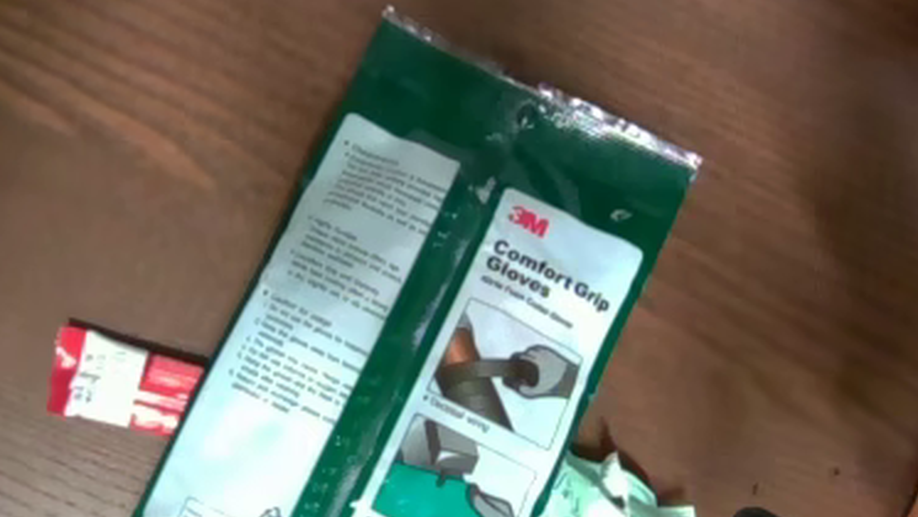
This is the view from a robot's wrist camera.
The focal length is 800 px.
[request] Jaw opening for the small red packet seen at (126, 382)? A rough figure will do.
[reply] 3cm
